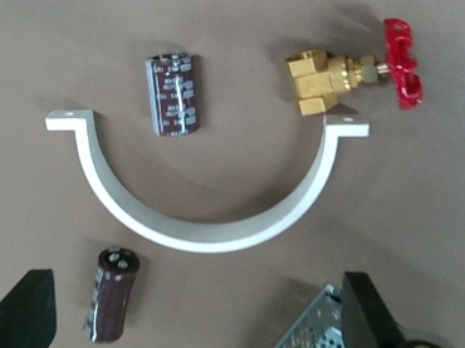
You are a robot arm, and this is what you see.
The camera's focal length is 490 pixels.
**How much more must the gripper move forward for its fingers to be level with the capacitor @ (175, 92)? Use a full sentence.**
Along the gripper's pointing direction, the capacitor @ (175, 92) lies ahead of the fingertips by 12.8 cm.

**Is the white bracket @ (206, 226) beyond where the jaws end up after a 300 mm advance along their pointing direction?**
nope

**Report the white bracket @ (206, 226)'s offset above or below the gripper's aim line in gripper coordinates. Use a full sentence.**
In the gripper's own frame, the vertical correction needed to align with the white bracket @ (206, 226) is 3.2 cm down.

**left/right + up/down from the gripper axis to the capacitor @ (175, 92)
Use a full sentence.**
To center the capacitor @ (175, 92) on the tool axis, the gripper moves 2.1 cm to the left and 6.4 cm up.

